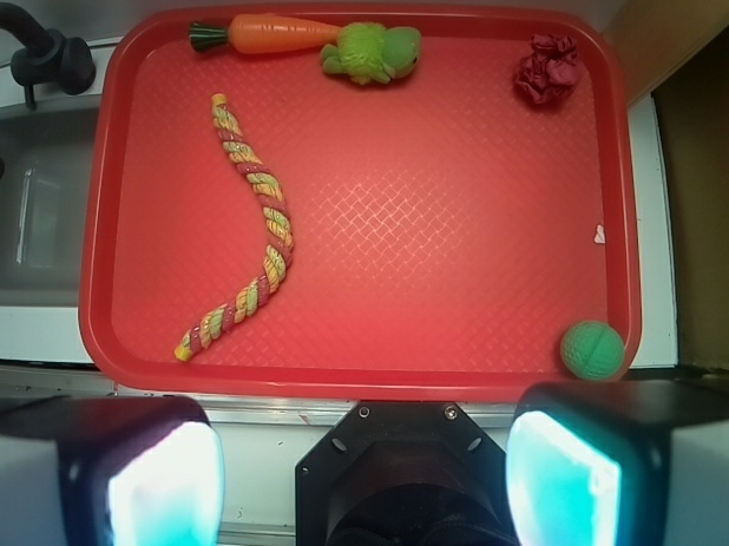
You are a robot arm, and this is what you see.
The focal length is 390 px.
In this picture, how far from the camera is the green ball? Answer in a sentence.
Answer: Along the camera's viewing axis, the green ball is 27.6 centimetres out.
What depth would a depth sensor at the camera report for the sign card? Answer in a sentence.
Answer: I can't see the sign card here.
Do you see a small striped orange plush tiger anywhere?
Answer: No.
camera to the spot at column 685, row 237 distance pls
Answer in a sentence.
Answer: Measured from the camera, the spot at column 685, row 237 is 30.2 centimetres away.
